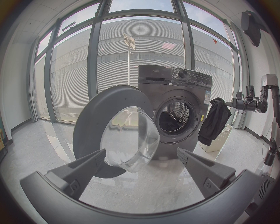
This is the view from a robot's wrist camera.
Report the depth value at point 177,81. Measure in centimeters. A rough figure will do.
Approximately 45 centimeters.
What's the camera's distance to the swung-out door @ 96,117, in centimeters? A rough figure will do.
20 centimeters from the camera.
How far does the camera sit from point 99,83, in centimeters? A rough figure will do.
Roughly 112 centimeters from the viewpoint.
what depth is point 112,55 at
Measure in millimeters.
Around 978 millimeters.
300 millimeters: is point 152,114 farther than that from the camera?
yes
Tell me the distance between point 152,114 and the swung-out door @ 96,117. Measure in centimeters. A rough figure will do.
Around 34 centimeters, point to point.
